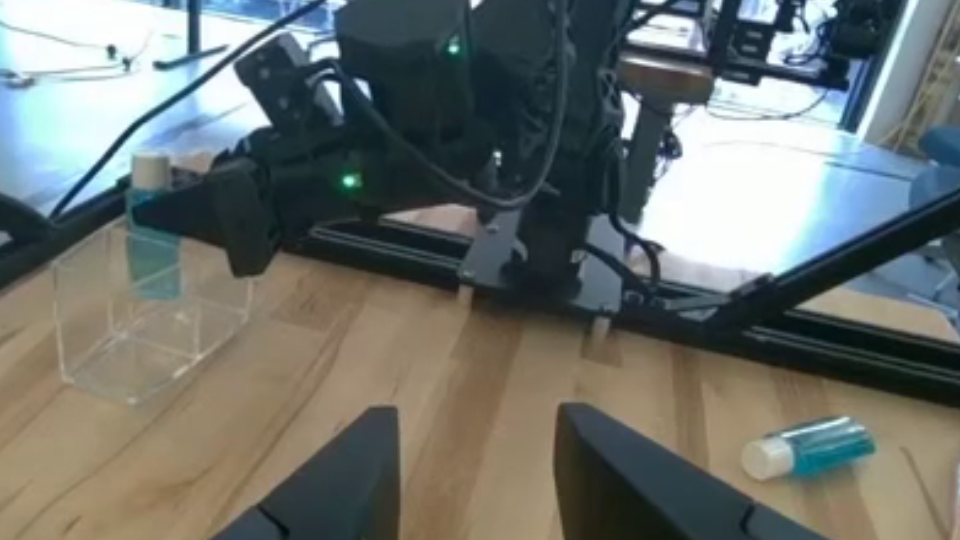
**Question:** Measure the gap from the fingertips to the blue tube at (155, 244).
(A) 24 centimetres
(B) 41 centimetres
(C) 14 centimetres
(D) 71 centimetres
**Answer:** B

